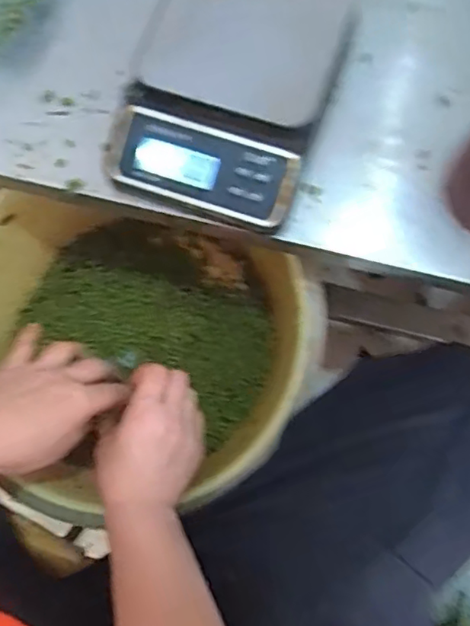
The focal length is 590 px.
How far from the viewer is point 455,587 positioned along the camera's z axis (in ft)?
1.952

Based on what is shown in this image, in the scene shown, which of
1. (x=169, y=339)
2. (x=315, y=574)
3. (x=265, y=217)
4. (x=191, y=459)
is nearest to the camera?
(x=315, y=574)

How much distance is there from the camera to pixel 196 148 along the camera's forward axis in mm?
470

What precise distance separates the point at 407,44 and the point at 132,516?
1.524 feet

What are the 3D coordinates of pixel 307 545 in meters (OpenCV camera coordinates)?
(0.051, 0.162, 0.403)

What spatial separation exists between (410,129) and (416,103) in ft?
0.096

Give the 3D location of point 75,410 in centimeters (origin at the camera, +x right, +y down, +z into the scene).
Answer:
(-12.3, 7.6, 45.9)

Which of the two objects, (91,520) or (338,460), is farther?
(91,520)

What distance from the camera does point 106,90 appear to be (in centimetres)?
50.3

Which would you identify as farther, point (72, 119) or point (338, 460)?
point (72, 119)

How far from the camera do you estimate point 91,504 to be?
543 mm

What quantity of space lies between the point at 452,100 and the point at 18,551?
1.727 ft

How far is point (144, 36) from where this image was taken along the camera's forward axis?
0.504 m

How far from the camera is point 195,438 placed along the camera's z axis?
0.529 meters

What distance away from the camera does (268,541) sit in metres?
0.415

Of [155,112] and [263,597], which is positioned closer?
[263,597]

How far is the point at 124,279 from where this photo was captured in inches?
26.66

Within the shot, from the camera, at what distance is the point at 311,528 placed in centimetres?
40.6

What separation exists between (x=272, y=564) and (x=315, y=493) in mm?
58

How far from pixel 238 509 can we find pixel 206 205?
0.776 feet

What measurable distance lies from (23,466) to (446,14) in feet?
1.734

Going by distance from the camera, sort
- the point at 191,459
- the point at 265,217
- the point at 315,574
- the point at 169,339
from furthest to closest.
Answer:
the point at 169,339 > the point at 191,459 > the point at 265,217 > the point at 315,574

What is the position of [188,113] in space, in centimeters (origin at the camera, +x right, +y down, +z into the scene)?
(-3.6, -15.8, 47.1)
